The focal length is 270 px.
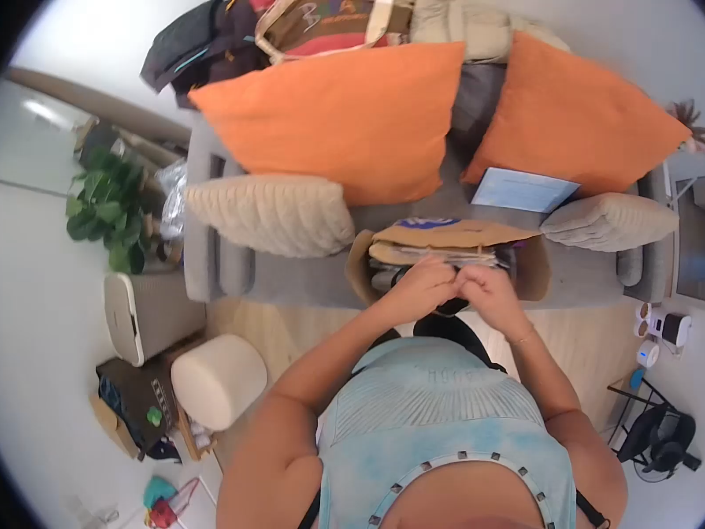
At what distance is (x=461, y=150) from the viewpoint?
0.739 m

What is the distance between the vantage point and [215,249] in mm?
858

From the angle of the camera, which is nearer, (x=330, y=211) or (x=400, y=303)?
(x=400, y=303)

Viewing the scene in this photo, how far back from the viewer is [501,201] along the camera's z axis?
707 mm

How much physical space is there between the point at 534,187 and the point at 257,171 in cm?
71.3

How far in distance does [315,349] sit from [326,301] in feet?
1.944

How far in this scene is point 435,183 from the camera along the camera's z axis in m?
0.746

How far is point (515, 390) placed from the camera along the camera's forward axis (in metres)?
0.204

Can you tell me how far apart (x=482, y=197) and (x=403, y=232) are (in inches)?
15.79

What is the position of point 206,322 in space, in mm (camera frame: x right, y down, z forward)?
(-871, 339, 1411)

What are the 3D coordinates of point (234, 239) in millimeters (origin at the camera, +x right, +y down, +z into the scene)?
(-320, -68, 680)

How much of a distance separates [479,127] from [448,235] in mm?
414

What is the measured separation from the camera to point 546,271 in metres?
0.389

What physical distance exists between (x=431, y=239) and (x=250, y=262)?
27.31 inches

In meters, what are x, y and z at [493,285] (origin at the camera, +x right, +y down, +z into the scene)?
(0.170, 0.025, 0.297)

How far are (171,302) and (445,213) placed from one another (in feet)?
4.142

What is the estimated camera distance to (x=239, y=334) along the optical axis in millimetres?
1438

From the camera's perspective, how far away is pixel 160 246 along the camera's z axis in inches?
53.47

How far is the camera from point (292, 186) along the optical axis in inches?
20.73
